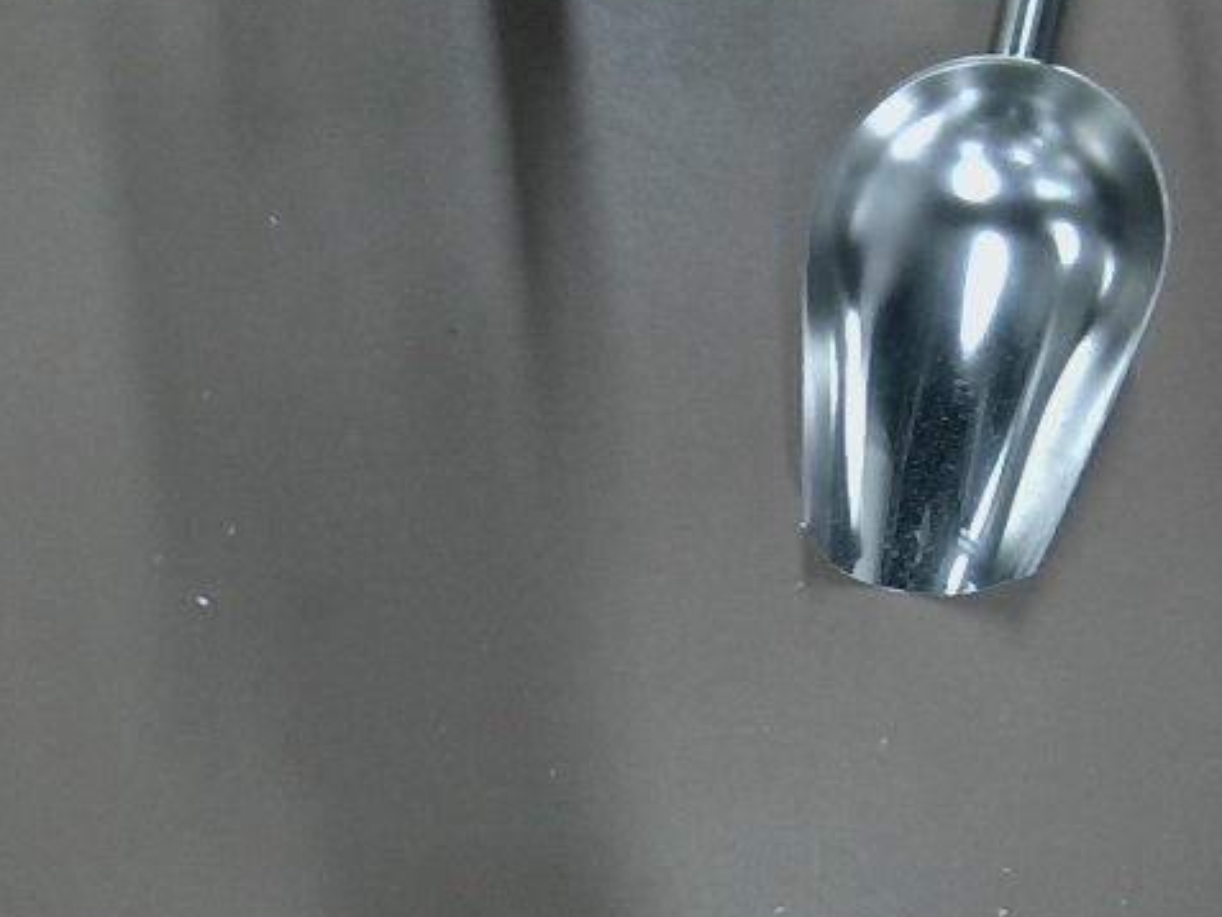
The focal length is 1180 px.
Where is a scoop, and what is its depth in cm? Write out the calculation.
Pixel: (990, 221)
Endpoints: (973, 592), (995, 34)
Size in the image = √((995 - 973)² + (592 - 34)²) = 558 px
Real size ≈ 15.4 cm
Depth = focal length × real size / size in the image = 1180 × 15.4 / 558 = 32.6 cm
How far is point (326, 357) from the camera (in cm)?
36.1
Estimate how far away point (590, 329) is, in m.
0.359
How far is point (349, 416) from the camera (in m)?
0.361
